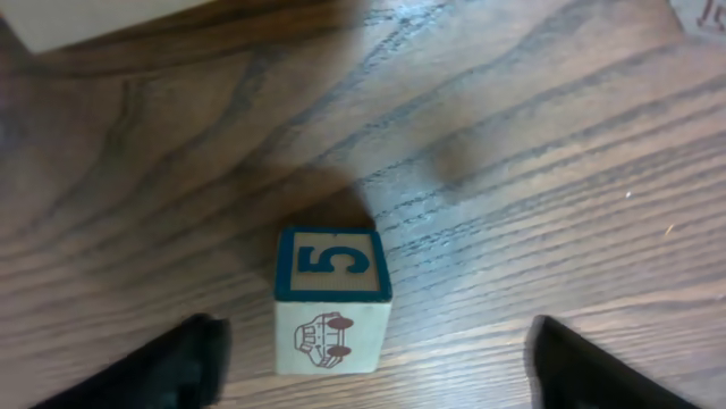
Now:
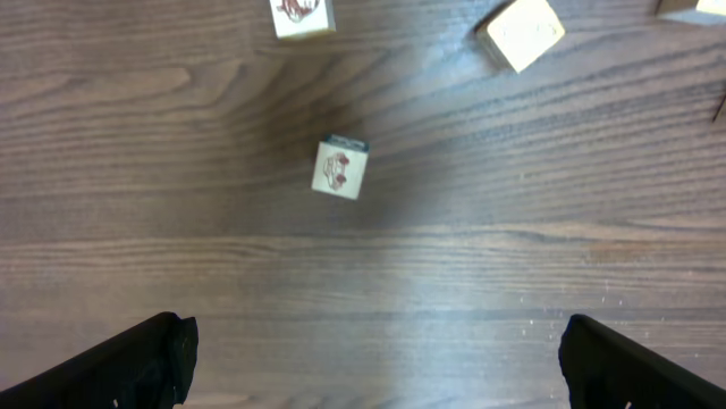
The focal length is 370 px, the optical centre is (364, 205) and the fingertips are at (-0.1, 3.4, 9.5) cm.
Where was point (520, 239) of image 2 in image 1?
[640, 313]
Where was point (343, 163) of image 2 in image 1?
[339, 327]
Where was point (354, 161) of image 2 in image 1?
[365, 320]
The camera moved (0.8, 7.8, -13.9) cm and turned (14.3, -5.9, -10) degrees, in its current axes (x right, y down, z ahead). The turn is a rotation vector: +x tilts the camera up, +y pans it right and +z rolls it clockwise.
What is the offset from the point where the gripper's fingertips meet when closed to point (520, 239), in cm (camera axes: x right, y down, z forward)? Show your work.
In image 1: (640, 313)
Lens distortion: small
Corrected for the turn = (640, 313) rotated by (-14.3, 5.9, 10) degrees = (713, 505)
Shift in y = 505 - 239 = 266 px
Pixels from centre = 505 - 205 = 300 px
Depth = (focal length · move down - pixels from centre · move ahead) / shift = (370 · 7.8 - 300 · (-13.9)) / 266 = (2886 - (-4170)) / 266 = 7056 / 266 = 26.5 cm
Right of the camera = (x - centre x) · depth / focal length = (520 - 364) · 26.5 / 370 = 11.2 cm
Down from the camera = (y - centre y) · depth / focal length = (239 - 205) · 26.5 / 370 = 2.4 cm
From the fingertips = (right, down, depth) - fingertips = (11.2, 2.4, 26.5) - (-0.1, 3.4, 9.5) = (11.3, -1.0, 17.0) cm
Between the fingers? no
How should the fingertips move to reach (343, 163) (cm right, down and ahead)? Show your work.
In image 1: (339, 327)
Lens distortion: small
Corrected for the turn = (339, 327) rotated by (-14.3, 5.9, 10) degrees = (344, 436)
Shift in y = 436 - 163 = 273 px
Pixels from centre = 436 - 205 = 231 px
Depth = (focal length · move down - pixels from centre · move ahead) / shift = (370 · 7.8 - 231 · (-13.9)) / 273 = (2886 - (-3210.9)) / 273 = 6096.9 / 273 = 22.3 cm
Right of the camera = (x - centre x) · depth / focal length = (343 - 364) · 22.3 / 370 = -1.3 cm
Down from the camera = (y - centre y) · depth / focal length = (163 - 205) · 22.3 / 370 = -2.5 cm
From the fingertips = (right, down, depth) - fingertips = (-1.3, -2.5, 22.3) - (-0.1, 3.4, 9.5) = (-1.2, -5.9, 12.8) cm
Between the fingers? no
